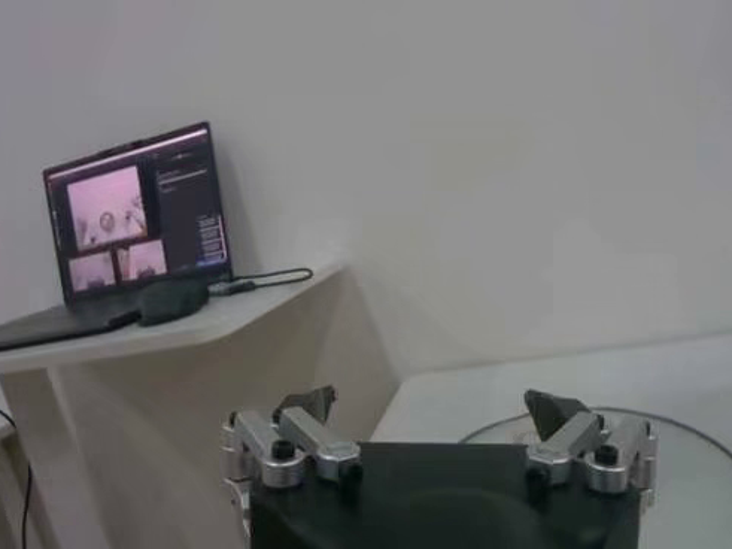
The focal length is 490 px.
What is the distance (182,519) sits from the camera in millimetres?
1006

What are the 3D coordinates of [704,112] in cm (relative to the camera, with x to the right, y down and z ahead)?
(43.8, -21.0, 59.8)

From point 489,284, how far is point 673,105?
1.120ft

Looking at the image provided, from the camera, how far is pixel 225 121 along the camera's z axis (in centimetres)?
85.6

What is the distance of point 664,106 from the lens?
0.614m

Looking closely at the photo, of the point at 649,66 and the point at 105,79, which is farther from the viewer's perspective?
the point at 105,79

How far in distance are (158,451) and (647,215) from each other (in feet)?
3.184

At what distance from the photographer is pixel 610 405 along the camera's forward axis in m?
0.535

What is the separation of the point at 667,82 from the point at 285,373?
732mm

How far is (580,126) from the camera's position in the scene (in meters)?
0.655

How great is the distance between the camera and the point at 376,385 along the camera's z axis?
2.691 feet

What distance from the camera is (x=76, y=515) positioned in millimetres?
887

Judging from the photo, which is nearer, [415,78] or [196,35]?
[415,78]

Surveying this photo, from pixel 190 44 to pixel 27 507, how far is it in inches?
42.06

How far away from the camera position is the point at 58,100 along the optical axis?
3.200 feet

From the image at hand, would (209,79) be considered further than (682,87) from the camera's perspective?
Yes

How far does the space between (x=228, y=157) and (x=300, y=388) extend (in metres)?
0.416

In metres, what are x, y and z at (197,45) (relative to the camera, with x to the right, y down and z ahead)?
(-0.280, -0.383, 0.855)

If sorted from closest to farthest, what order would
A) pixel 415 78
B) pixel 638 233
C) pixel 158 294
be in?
pixel 158 294 → pixel 638 233 → pixel 415 78

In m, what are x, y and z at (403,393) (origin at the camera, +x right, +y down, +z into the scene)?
(0.057, 0.177, 0.731)

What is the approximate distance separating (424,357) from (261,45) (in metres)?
0.565

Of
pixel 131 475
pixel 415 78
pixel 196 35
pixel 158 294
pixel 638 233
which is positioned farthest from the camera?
pixel 131 475

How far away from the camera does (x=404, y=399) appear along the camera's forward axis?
70.9 centimetres
